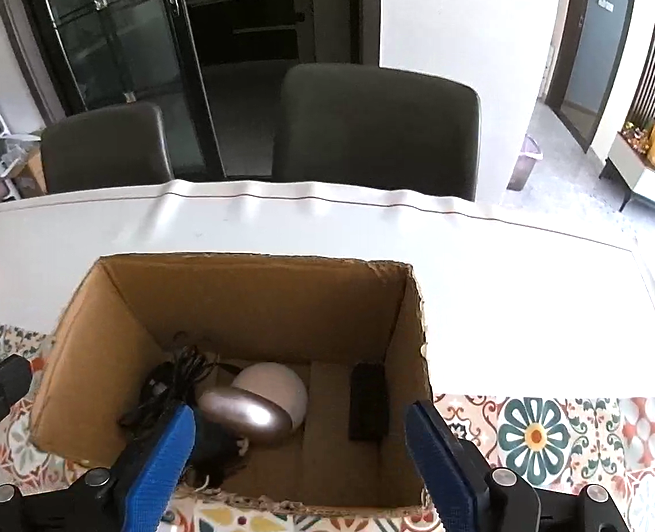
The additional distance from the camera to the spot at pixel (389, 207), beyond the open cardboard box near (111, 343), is 24.1 centimetres.
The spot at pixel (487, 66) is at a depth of 104.0 centimetres.
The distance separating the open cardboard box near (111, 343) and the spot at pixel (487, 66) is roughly 135.5 centimetres.
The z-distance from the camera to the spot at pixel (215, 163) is 166.8 centimetres.
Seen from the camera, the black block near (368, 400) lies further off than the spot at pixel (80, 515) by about 23.7 centimetres.
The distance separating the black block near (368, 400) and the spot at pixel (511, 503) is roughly 23.6 centimetres.
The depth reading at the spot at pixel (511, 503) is 5.9 centimetres.
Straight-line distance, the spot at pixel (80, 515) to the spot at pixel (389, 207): 48.5 centimetres.
